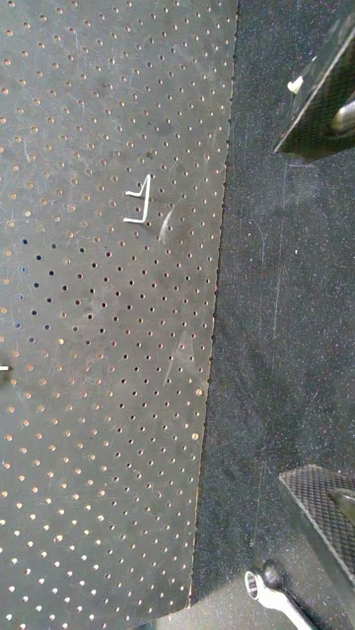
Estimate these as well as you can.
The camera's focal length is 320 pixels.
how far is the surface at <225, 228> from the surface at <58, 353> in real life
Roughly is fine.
232 mm

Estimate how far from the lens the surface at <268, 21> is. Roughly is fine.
The camera is 338 mm from the surface at <268, 21>.

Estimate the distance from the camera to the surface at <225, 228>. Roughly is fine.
Looks like 378 mm.

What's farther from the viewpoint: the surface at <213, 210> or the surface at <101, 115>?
My answer is the surface at <213, 210>.

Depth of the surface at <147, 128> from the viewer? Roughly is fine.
The surface at <147, 128> sits about 337 mm away.

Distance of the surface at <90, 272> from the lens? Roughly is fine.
Its depth is about 319 mm.

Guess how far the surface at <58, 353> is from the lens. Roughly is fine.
310 mm or so.

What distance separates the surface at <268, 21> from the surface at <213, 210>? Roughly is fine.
Approximately 201 mm.

